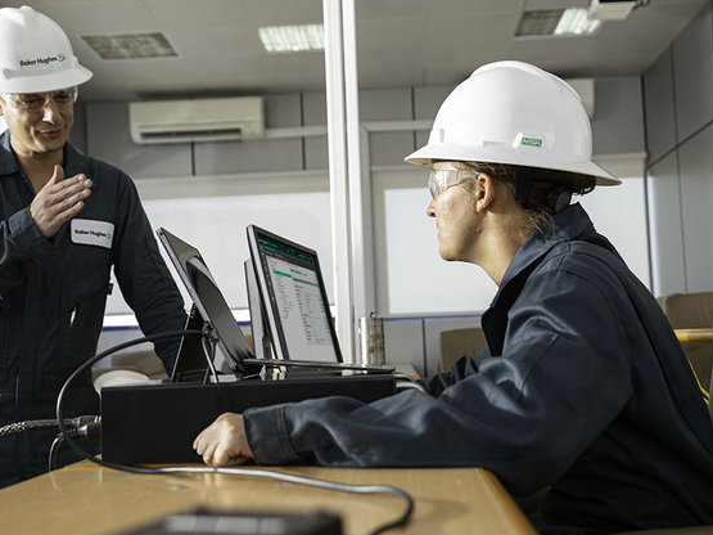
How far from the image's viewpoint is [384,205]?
691cm

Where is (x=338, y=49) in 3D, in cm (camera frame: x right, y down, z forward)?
(-7, -83, 297)

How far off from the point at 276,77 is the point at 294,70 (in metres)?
0.18

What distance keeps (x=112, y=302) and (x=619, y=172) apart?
446cm

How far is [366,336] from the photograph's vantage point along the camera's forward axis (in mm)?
2612

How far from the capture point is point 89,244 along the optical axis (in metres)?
1.86

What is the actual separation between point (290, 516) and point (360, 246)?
8.37 ft

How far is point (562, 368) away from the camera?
33.9 inches

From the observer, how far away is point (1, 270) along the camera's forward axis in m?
1.60

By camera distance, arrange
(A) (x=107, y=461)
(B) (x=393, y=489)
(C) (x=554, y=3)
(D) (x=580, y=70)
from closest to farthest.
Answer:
(B) (x=393, y=489)
(A) (x=107, y=461)
(C) (x=554, y=3)
(D) (x=580, y=70)

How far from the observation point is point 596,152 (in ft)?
22.5

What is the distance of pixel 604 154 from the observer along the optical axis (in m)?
6.85

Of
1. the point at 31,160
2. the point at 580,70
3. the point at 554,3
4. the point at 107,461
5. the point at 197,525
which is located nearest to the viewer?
the point at 197,525

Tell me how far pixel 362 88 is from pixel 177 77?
1.60 metres

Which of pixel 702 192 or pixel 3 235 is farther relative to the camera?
pixel 702 192

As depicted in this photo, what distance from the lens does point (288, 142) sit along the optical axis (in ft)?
20.5

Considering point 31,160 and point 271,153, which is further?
point 271,153

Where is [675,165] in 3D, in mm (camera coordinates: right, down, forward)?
(2527, -810, 6184)

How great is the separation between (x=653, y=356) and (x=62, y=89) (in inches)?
61.0

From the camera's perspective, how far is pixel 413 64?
6.37 metres

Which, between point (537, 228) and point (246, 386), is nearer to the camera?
point (246, 386)

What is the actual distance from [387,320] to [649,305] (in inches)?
214

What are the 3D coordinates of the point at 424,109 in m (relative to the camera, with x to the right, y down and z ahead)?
(0.59, -1.36, 6.77)
